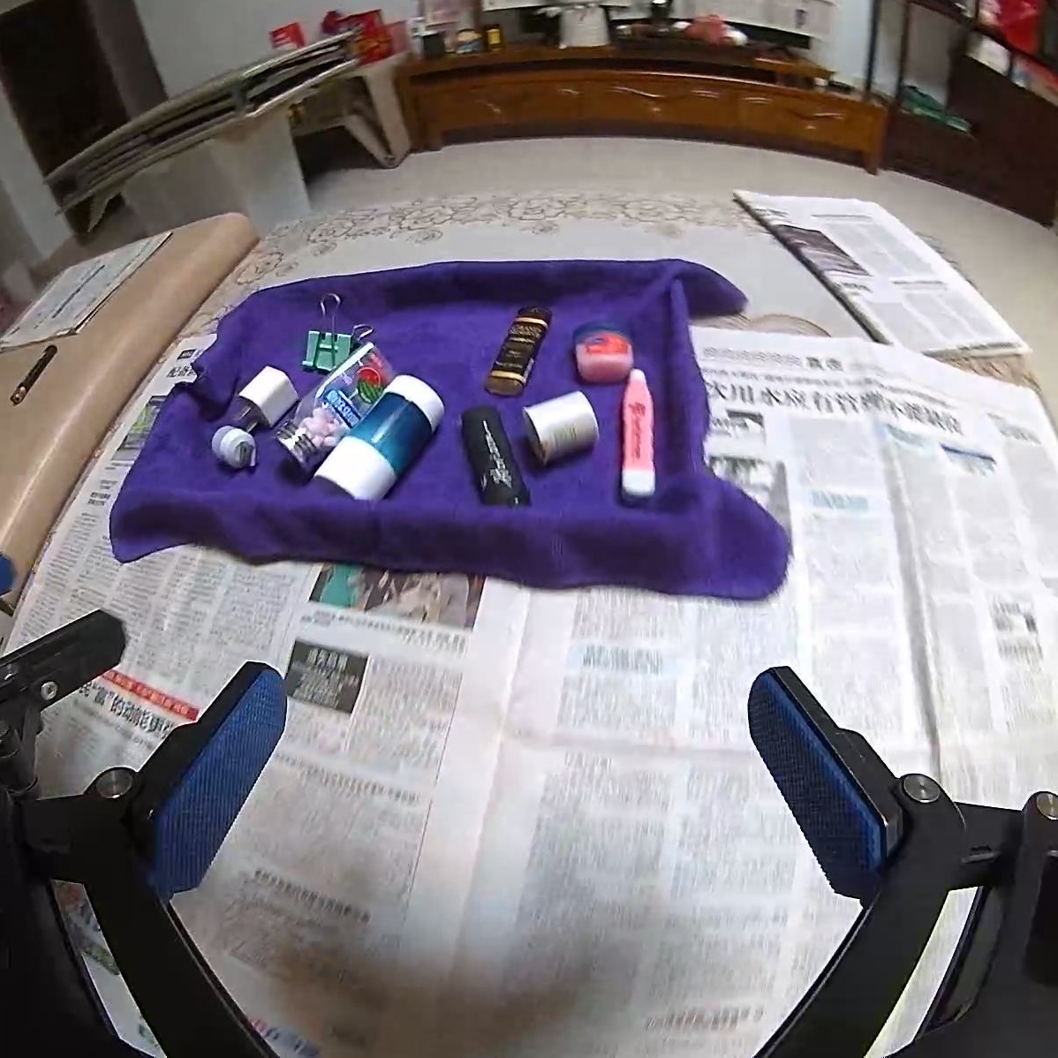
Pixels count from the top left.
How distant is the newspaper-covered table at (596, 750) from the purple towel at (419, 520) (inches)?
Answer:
Looks like 4.9 in.
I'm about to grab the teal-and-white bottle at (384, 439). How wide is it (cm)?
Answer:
About 3.5 cm, judging by the image.
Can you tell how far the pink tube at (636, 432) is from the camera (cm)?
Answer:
27.3 cm from the camera.
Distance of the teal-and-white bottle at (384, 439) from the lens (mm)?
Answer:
That's 267 mm.
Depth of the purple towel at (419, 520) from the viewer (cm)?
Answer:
Approximately 23.7 cm.
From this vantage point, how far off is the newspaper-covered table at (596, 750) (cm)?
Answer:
I'd estimate 20.6 cm.
